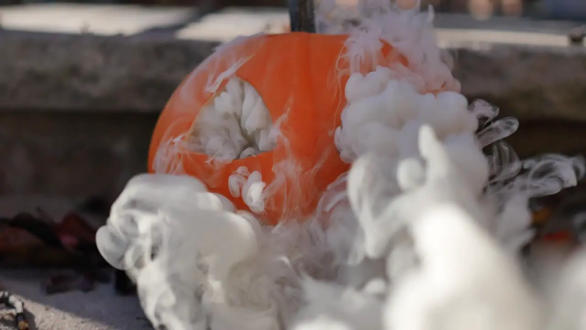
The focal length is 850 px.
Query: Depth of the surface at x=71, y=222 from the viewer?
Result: That's 93.6 cm.
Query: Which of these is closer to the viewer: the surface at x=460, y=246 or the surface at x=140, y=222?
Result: The surface at x=460, y=246 is closer to the camera.
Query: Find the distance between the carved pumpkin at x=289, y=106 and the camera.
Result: It's 75.9 cm away.
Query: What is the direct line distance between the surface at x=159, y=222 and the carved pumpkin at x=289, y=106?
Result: approx 15.9 cm
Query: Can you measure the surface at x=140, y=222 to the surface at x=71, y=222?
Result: Around 25.3 cm.
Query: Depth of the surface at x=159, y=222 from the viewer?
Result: 69.6 cm, roughly.
